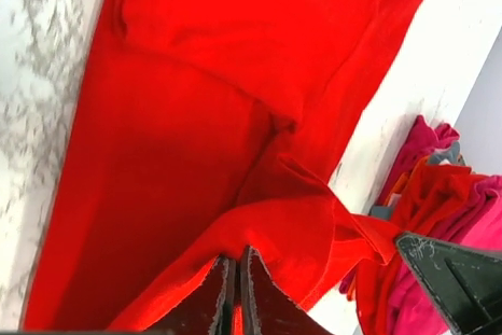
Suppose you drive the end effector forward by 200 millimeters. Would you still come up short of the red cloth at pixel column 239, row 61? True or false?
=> false
